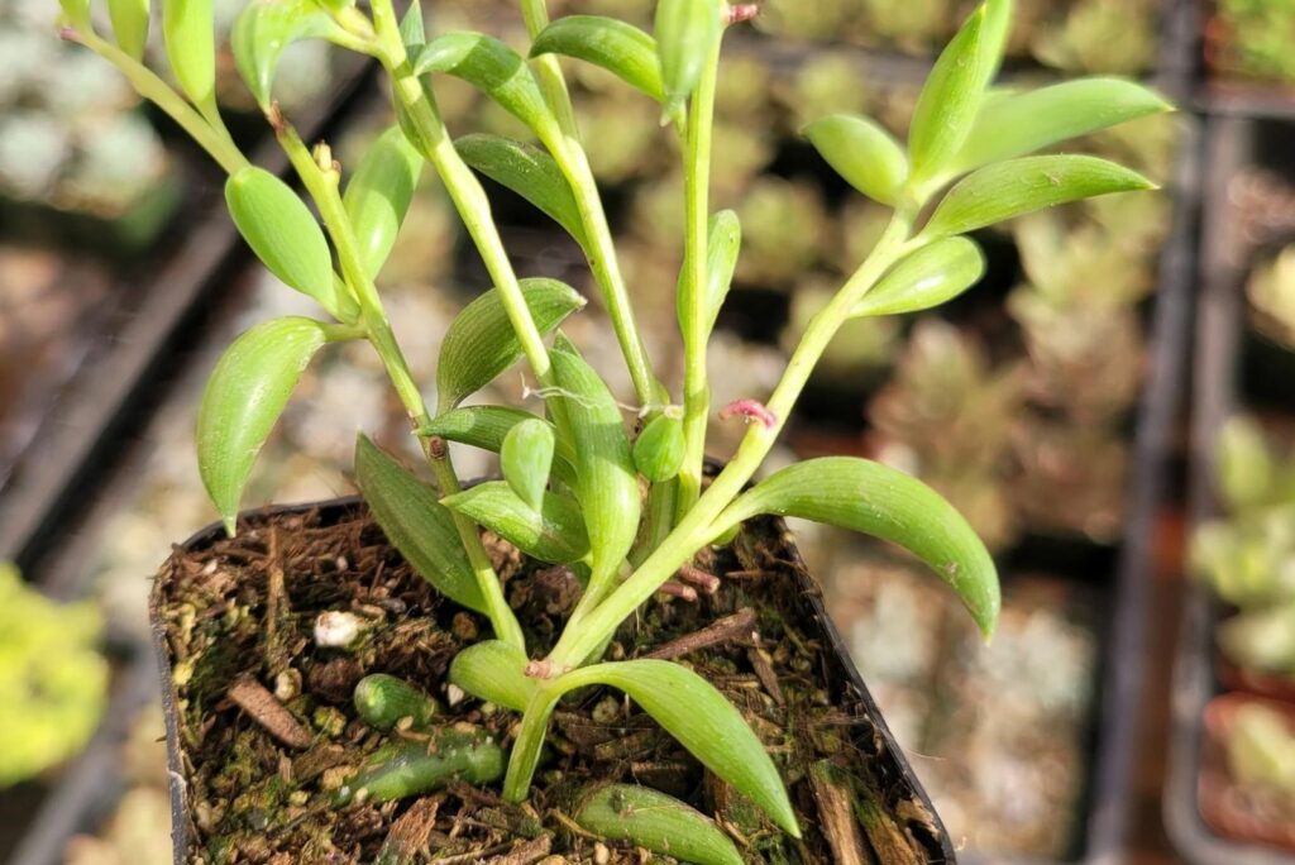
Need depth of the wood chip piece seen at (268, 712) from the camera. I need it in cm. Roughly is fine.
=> 18 centimetres
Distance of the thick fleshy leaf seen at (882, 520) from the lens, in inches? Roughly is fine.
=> 6 inches
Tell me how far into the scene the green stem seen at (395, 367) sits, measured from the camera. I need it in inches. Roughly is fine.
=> 7 inches
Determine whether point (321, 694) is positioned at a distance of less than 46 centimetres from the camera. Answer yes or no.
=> Yes
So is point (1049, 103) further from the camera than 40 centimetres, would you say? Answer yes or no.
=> No
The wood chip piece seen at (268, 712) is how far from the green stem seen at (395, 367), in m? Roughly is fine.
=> 0.04 metres
